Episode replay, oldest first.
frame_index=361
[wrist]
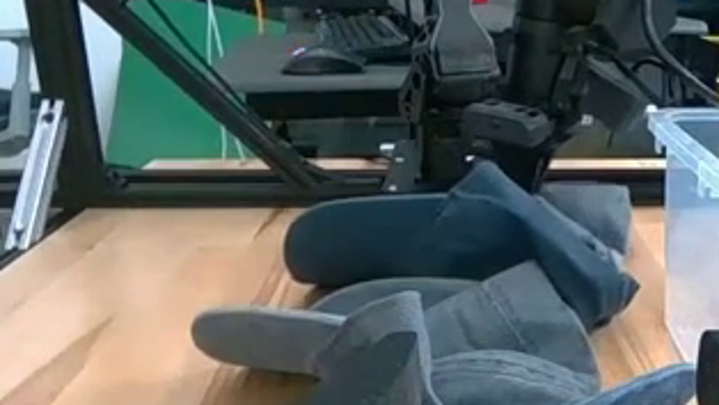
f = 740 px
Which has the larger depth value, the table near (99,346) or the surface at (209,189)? the surface at (209,189)
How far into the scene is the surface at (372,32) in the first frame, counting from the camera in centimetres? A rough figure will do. 130 cm
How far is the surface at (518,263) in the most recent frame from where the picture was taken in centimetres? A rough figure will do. 46 cm
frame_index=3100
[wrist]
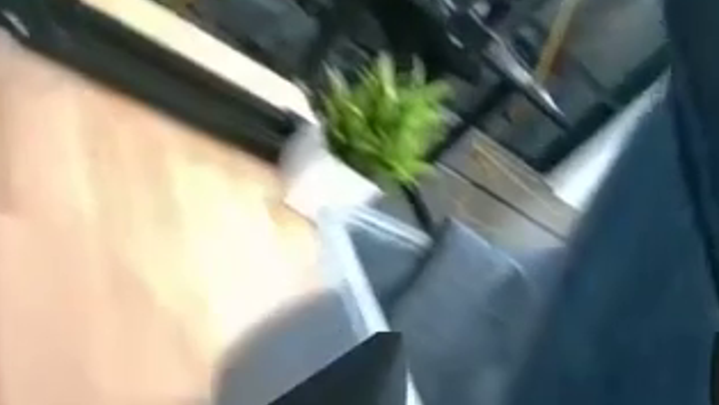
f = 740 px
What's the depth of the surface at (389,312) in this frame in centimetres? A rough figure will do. 42 cm
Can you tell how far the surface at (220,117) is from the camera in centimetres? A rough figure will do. 69 cm
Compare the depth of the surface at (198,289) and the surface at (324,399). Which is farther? the surface at (198,289)
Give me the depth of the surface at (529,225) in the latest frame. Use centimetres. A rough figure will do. 452 cm
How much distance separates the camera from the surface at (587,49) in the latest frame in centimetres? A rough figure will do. 503 cm
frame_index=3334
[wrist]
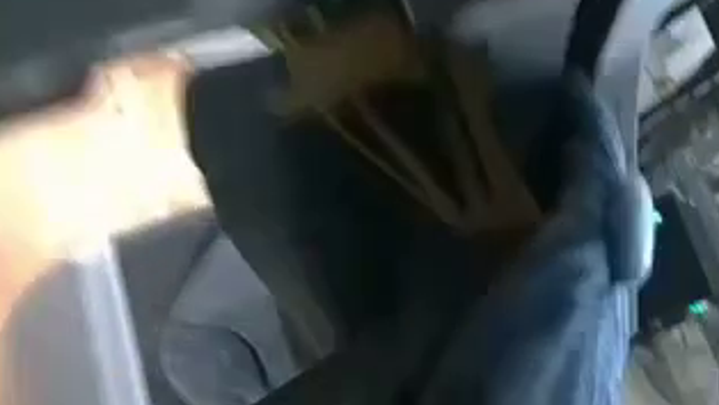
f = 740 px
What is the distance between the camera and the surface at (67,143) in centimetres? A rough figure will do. 53 cm
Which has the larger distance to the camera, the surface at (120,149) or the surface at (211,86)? the surface at (120,149)
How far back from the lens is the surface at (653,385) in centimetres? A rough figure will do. 290 cm
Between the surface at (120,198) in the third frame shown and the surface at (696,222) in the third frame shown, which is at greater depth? the surface at (696,222) in the third frame shown
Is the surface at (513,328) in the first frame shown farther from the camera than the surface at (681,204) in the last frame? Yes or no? no
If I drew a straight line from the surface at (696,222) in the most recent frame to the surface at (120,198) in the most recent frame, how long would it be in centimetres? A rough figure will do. 263 cm
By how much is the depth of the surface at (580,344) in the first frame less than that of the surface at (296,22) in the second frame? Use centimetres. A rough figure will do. 270 cm
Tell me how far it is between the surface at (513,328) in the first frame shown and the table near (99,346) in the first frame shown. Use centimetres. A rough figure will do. 27 cm
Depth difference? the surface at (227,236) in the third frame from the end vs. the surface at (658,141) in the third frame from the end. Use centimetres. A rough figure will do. 29 cm
